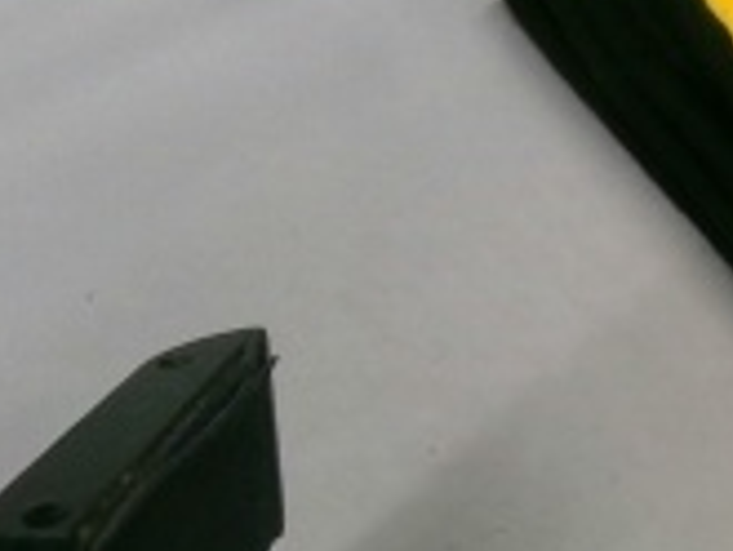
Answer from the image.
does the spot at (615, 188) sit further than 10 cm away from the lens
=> Yes
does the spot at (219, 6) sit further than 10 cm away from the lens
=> Yes
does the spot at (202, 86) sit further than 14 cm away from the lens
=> Yes
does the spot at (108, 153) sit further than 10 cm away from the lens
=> Yes
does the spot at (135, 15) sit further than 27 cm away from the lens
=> No
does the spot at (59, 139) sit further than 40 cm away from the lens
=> No
